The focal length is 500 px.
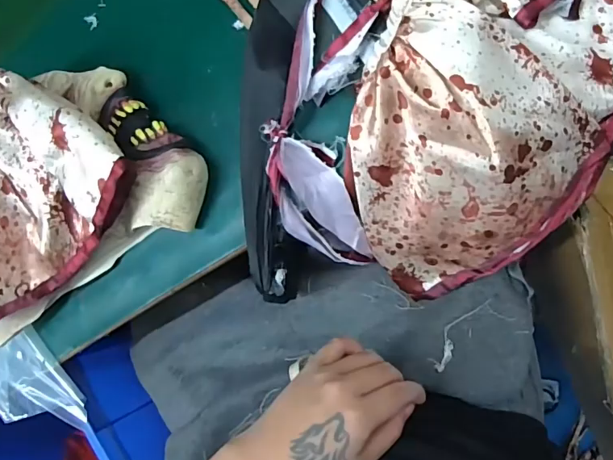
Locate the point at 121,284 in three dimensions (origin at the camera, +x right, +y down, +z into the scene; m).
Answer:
(-0.169, 0.048, 0.425)

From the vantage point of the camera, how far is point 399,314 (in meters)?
0.43

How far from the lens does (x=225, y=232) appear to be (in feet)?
1.28

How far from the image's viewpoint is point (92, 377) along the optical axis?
1.916ft

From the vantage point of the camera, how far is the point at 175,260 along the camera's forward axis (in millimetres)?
407

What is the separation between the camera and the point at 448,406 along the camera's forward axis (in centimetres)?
37.9

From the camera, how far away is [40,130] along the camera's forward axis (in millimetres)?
342

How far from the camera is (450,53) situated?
0.27 m

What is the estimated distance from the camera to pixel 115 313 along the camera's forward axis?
0.43 metres

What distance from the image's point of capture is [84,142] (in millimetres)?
337

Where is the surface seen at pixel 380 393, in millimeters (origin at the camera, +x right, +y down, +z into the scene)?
(45, 110, 319)

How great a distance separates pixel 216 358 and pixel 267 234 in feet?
0.65

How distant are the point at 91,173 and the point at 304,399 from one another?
0.22 m

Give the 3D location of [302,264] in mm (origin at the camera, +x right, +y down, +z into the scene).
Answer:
(-4, 32, 463)
